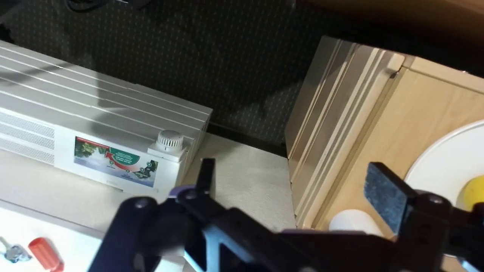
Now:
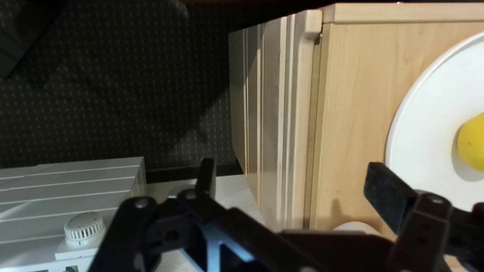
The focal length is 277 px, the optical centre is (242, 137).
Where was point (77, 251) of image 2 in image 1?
[162, 153]
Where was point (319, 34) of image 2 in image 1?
[396, 72]
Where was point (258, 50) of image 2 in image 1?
[345, 62]
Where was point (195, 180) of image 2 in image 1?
[242, 144]
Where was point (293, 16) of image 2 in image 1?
[383, 51]
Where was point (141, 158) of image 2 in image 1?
[211, 110]
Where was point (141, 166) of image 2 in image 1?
[209, 116]
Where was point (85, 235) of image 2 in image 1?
[170, 145]
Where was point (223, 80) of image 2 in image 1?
[299, 72]
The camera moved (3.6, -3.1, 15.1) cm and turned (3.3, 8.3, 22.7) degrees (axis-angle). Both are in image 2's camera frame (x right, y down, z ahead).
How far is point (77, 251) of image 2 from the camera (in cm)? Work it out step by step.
Match in image 1: (162, 153)
Lens distortion: small
With the camera's turn undone = (162, 153) rotated by (-3.3, -8.3, -22.7) degrees = (133, 210)
Disparity in x = 133 - 77 = 56 px
Pixels from centre = 133 - 242 = -109 px
Depth = (focal length × move right - pixels from centre × move ahead) / disparity = (277 × 3.6 - (-109) × 15.1) / 56 = (997.2 - (-1645.9)) / 56 = 2643.1 / 56 = 47.2 cm
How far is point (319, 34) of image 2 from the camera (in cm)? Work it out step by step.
Match in image 1: (396, 72)
Lens distortion: small
With the camera's turn undone = (396, 72) rotated by (-3.3, -8.3, -22.7) degrees = (316, 49)
Disparity in y = 49 - 34 = 15 px
Pixels from centre = 49 - 137 = -88 px
Depth = (focal length × move down - pixels from centre × move ahead) / disparity = (277 × (-3.1) - (-88) × 15.1) / 15 = (-858.7 - (-1328.8)) / 15 = 470.1 / 15 = 31.3 cm
